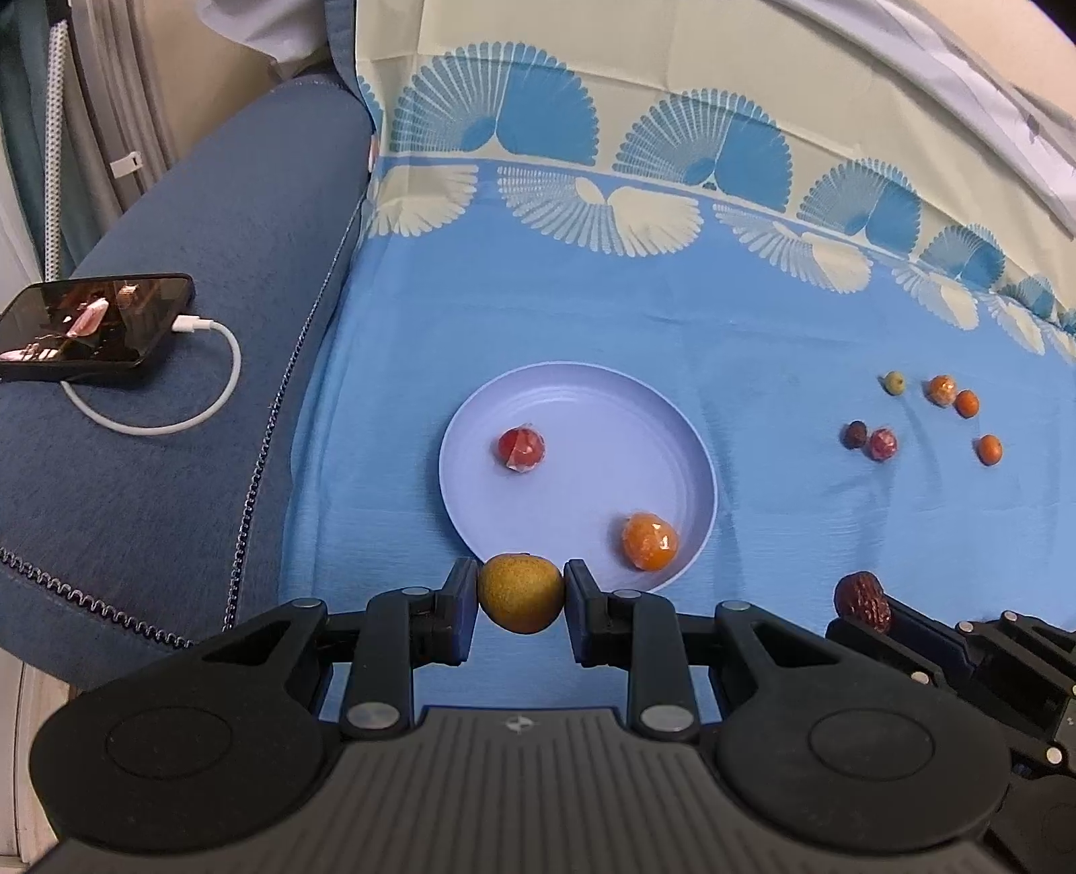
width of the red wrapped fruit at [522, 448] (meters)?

0.034 m

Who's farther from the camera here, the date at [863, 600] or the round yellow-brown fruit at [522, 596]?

the date

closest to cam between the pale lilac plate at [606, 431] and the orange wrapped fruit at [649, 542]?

the orange wrapped fruit

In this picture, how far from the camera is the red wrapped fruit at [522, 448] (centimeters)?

35.2 cm

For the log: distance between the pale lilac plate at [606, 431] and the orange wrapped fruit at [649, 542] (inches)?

4.2 in

